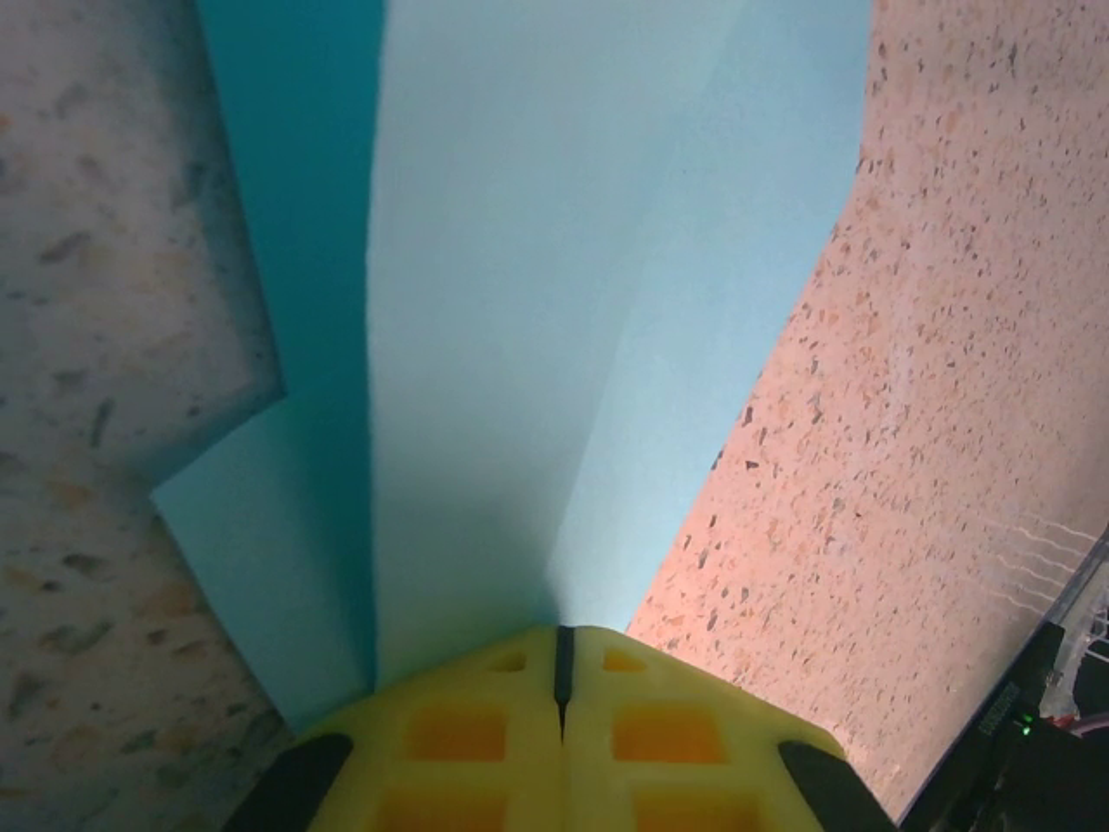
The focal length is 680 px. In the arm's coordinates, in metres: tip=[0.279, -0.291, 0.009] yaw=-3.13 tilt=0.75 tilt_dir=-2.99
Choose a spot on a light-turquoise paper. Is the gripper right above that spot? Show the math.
Light-turquoise paper: pixel (614, 181)
Spot straight below the gripper: (554, 655)
Offset right in the image ≈ 0.010 m
Offset up in the image ≈ 0.062 m
Image right, in the arm's axes = (cos(yaw), sin(yaw)) = (cos(-3.13), sin(-3.13)) = (-1.000, -0.012)
Image up, in the arm's axes = (-sin(yaw), cos(yaw)) = (0.012, -1.000)
Move = offset right * image right + offset up * image up = 0.010 * (-1.000, -0.012) + 0.062 * (0.012, -1.000) = (-0.009, -0.062) m
Goal = tip + move = (0.279, -0.291) + (-0.009, -0.062) = (0.270, -0.353) m
Length of the move = sqrt((-0.009)^2 + (-0.062)^2) = 0.063 m
Lined up (within 0.02 m)? 0.063 >= 0.02, so no
